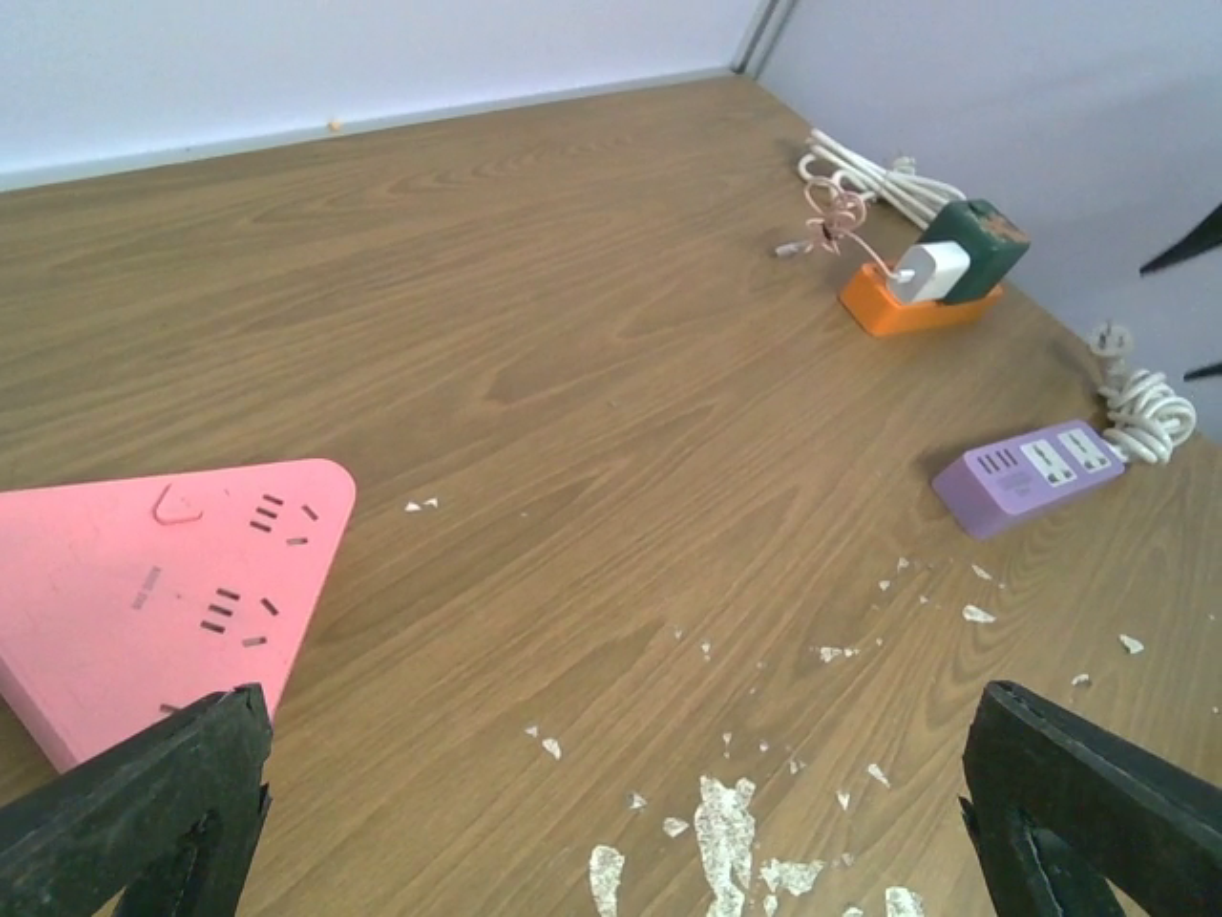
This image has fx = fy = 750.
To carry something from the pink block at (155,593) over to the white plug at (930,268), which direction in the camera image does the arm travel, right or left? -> Right
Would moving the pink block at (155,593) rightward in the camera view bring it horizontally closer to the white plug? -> Yes
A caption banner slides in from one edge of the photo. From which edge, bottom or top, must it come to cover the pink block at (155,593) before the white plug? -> Bottom
